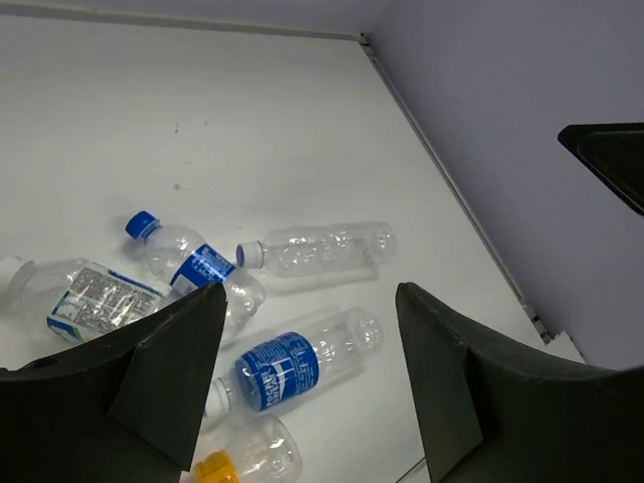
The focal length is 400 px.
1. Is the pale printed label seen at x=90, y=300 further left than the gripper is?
Yes.
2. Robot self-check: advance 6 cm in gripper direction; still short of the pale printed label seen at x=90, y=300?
Yes.
